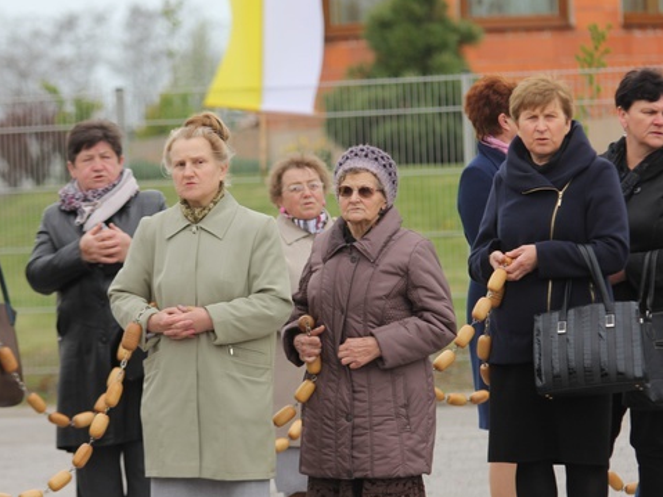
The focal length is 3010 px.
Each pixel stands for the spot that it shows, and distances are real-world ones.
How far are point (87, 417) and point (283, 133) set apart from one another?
13774mm

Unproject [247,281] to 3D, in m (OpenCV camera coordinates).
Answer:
(-0.34, 0.13, 12.15)

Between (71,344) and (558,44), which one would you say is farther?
(558,44)

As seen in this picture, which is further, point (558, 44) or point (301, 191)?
point (558, 44)

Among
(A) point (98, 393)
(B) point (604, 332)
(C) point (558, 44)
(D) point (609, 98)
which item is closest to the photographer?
(B) point (604, 332)

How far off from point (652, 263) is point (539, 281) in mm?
519

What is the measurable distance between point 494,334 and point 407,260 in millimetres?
499

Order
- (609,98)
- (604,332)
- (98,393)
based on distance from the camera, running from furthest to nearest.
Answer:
(609,98) > (98,393) > (604,332)

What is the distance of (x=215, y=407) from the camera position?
11.9m

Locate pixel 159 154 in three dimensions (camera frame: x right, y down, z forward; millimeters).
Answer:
(-1522, -834, 26718)

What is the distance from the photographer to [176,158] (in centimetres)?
1235

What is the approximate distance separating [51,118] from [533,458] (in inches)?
618

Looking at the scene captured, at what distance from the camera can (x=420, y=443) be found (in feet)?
39.4

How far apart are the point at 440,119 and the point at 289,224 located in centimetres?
1133

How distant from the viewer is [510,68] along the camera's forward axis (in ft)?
123

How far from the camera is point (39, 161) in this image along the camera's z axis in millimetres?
27065

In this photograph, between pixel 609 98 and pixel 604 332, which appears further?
pixel 609 98

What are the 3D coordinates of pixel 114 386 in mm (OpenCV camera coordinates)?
(-928, 591, 12881)

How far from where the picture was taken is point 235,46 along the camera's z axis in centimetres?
3277

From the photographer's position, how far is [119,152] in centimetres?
1425

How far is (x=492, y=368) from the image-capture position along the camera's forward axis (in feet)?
40.6

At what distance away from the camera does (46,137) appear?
27008 millimetres

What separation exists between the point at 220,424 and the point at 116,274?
138 cm
